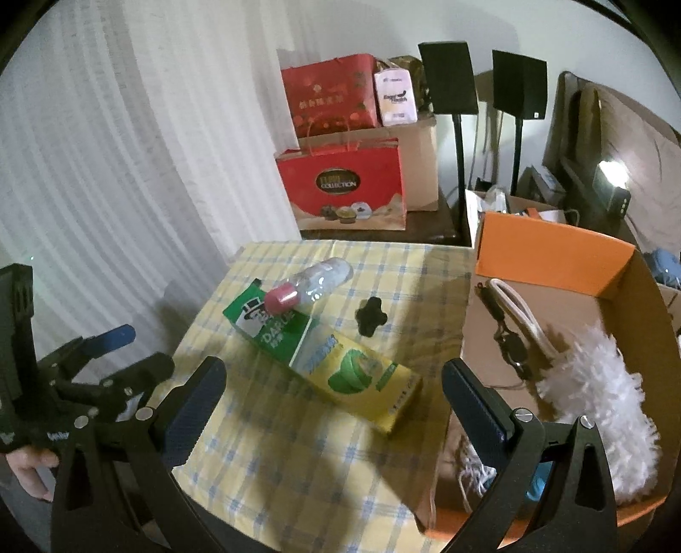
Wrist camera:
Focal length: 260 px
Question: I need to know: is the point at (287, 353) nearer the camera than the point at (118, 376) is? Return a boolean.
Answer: False

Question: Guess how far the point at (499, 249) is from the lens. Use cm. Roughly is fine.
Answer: 26

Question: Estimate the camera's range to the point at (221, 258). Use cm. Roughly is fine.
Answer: 47

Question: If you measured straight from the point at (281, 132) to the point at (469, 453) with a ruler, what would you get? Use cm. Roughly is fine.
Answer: 76

